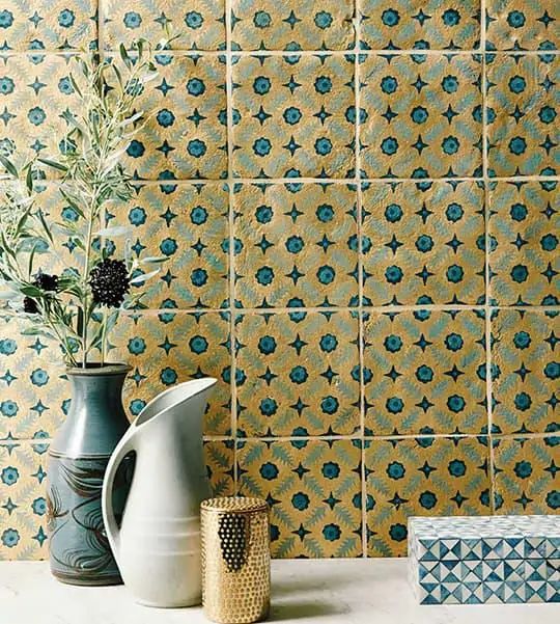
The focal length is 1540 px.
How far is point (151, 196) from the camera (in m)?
1.823
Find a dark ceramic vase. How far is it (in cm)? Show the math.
Pixel: (86, 477)
Edges: (76, 582), (96, 367)
Apparent size = √((96 − 76)² + (582 − 367)²) = 216 px
Actual size ≈ 24.0 cm
Distance = focal length × actual size ÷ apparent size = 1540 × 24.0 ÷ 216 = 171.1 cm
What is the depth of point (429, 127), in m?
1.828
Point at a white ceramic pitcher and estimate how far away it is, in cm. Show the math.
Pixel: (162, 498)
Edges: (151, 604), (174, 386)
Apparent size = √((174 − 151)² + (604 − 386)²) = 219 px
Actual size ≈ 23.3 cm
Distance = focal length × actual size ÷ apparent size = 1540 × 23.3 ÷ 219 = 163.8 cm
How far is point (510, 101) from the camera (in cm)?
182.9
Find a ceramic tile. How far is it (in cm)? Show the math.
Pixel: (183, 121)
Edges: (167, 187), (197, 56)
Apparent size = √((197 − 167)² + (187 − 56)²) = 134 px
Actual size ≈ 15.8 cm
Distance = focal length × actual size ÷ apparent size = 1540 × 15.8 ÷ 134 = 181.6 cm
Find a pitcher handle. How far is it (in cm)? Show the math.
Pixel: (110, 486)
Edges: (117, 563), (130, 427)
Apparent size = √((130 − 117)² + (563 − 427)²) = 137 px
Actual size ≈ 14.6 cm
Distance = focal length × actual size ÷ apparent size = 1540 × 14.6 ÷ 137 = 164.1 cm
